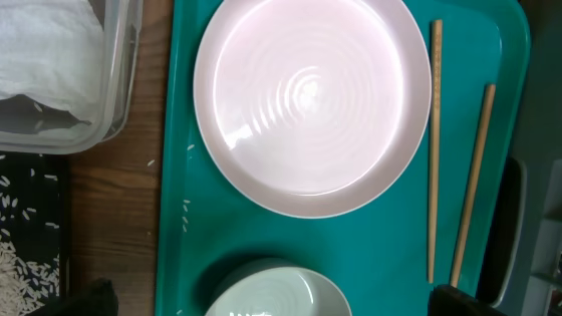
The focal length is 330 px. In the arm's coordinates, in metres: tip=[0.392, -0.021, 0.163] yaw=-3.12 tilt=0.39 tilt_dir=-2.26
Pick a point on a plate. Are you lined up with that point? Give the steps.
Plate: pixel (311, 84)
Going straight down, the gripper lands at: (217, 190)
Gap right in the image ≈ 0.074 m
Gap up in the image ≈ 0.082 m
Image right, in the arm's axes = (cos(yaw), sin(yaw)) = (cos(-3.12), sin(-3.12)) = (-1.000, -0.022)
Image up, in the arm's axes = (-sin(yaw), cos(yaw)) = (0.022, -1.000)
Move = gap right × image right + gap up × image up = 0.074 × (-1.000, -0.022) + 0.082 × (0.022, -1.000) = (-0.072, -0.084) m
New position = tip + move = (0.392, -0.021) + (-0.072, -0.084) = (0.320, -0.105) m
Length of the move = √((-0.072)² + (-0.084)²) = 0.111 m
Lined up (within 0.02 m)? 0.111 ≥ 0.02, so no
